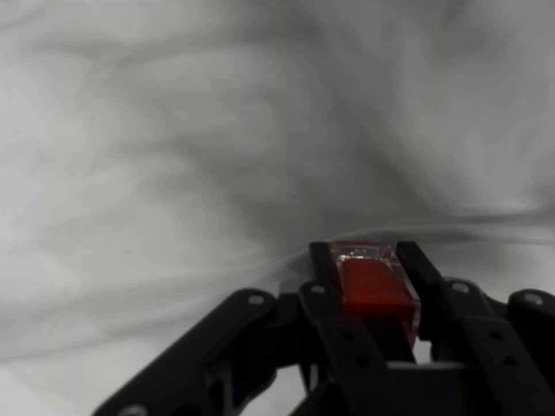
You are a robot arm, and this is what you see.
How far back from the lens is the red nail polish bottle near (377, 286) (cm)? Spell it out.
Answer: Fourteen centimetres
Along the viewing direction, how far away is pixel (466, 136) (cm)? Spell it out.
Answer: Sixteen centimetres
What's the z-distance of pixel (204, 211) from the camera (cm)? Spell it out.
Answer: Eighteen centimetres
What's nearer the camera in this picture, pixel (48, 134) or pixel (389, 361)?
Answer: Pixel (389, 361)
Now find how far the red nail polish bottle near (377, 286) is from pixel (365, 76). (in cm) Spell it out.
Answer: Eight centimetres
